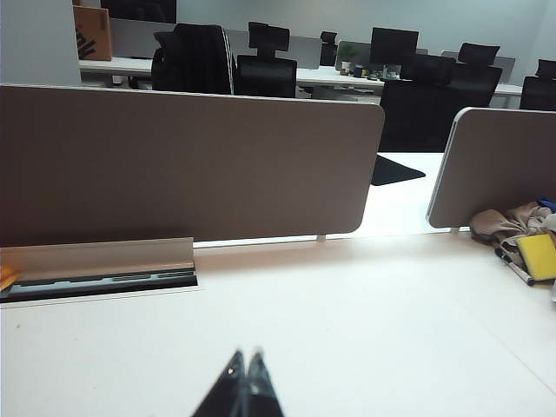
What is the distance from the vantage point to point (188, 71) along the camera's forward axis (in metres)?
2.332

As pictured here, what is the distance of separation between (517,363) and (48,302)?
81.6 cm

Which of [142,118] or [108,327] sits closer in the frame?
[108,327]

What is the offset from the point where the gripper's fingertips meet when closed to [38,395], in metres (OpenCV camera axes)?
(-0.323, 0.213, 0.435)

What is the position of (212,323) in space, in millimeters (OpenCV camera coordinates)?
(-127, 198, 686)

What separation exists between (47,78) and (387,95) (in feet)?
6.449

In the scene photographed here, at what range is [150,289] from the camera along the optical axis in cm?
75.4

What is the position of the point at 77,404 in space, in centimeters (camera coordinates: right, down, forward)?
(-27.6, 25.9, 52.5)

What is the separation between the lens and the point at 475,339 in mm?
718

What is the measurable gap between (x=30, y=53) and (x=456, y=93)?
95.18 inches

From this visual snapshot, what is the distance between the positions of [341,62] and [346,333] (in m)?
4.439

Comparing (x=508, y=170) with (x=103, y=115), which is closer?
(x=103, y=115)

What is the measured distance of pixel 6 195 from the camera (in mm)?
719

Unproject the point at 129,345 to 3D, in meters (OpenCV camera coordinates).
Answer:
(-0.247, 0.214, 0.625)

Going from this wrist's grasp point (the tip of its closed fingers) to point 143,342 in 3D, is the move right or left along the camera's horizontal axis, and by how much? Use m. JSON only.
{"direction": "left", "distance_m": 0.217}

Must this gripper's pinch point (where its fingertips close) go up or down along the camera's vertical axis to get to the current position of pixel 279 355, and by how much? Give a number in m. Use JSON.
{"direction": "down", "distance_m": 0.198}

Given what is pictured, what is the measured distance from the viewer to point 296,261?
0.890 m

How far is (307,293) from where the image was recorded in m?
0.791

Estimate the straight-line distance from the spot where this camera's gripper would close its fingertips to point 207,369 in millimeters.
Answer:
553

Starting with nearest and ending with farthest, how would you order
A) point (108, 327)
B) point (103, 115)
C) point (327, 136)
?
point (108, 327) < point (103, 115) < point (327, 136)

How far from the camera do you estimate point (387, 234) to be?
41.39 inches

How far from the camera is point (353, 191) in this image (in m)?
0.936

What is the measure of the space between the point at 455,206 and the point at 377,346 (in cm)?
53.2

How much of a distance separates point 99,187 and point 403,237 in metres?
0.741

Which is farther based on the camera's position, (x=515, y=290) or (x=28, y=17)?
(x=28, y=17)

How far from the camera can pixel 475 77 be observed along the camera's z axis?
3.127m

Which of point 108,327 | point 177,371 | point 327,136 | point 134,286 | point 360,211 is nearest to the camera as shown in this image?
point 177,371
